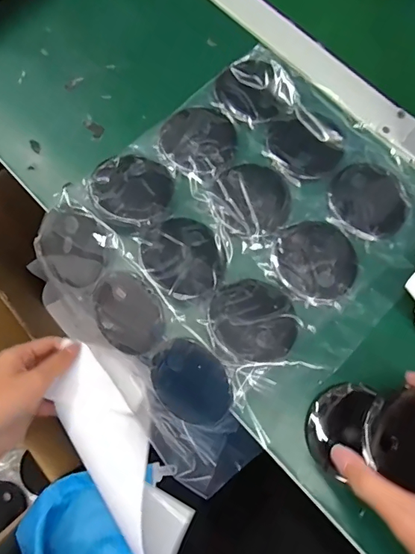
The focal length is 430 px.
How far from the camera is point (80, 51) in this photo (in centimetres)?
46.7

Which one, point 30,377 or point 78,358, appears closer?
point 30,377

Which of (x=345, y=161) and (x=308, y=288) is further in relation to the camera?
(x=345, y=161)

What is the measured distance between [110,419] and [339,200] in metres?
0.32

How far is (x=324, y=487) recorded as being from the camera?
1.125 ft

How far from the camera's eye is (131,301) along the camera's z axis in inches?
14.77

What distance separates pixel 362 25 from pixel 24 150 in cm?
84.3

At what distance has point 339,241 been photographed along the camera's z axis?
398mm

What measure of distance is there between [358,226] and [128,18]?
34.6cm

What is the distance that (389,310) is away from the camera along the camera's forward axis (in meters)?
0.38

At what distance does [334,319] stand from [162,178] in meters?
0.20

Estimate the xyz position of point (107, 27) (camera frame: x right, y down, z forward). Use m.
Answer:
(-0.112, -0.277, 0.475)

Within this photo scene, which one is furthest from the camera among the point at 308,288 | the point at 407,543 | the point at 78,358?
the point at 78,358

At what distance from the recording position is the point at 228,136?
0.43m

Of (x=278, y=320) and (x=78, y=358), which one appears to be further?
(x=78, y=358)

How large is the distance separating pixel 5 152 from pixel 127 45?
178 millimetres

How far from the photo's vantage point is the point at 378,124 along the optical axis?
439 mm

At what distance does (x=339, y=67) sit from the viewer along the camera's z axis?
0.45 metres

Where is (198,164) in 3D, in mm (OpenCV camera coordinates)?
(-9, -109, 416)

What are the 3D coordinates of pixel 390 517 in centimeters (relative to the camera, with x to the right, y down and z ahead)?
(11.8, 15.5, 27.6)

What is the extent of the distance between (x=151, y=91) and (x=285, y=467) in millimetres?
386

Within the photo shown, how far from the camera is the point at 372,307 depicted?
378mm

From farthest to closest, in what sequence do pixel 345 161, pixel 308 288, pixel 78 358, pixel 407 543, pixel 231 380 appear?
pixel 78 358
pixel 345 161
pixel 308 288
pixel 231 380
pixel 407 543
